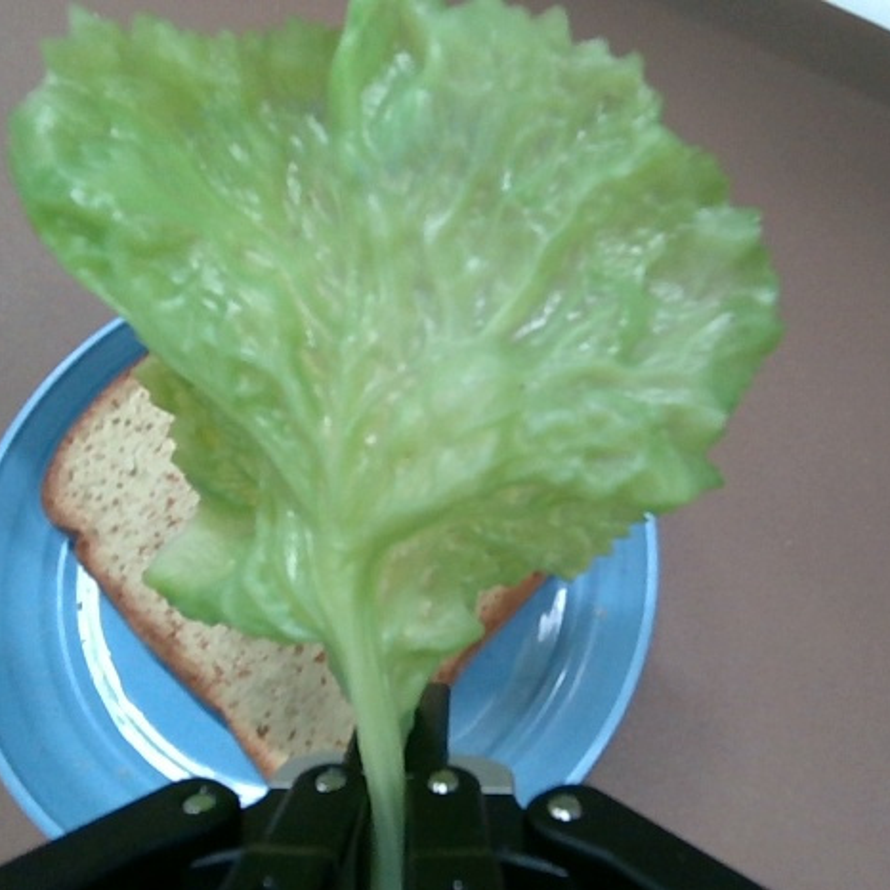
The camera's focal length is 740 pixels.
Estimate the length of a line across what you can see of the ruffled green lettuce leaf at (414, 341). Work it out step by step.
True span ~ 9.8 cm
Edge pixels: (194, 490), (698, 151)
Apparent span = sqrt((698 - 194)**2 + (490 - 151)**2) = 607 px
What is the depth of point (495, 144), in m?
0.104
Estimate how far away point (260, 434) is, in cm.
11.1
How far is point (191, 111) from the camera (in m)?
0.105
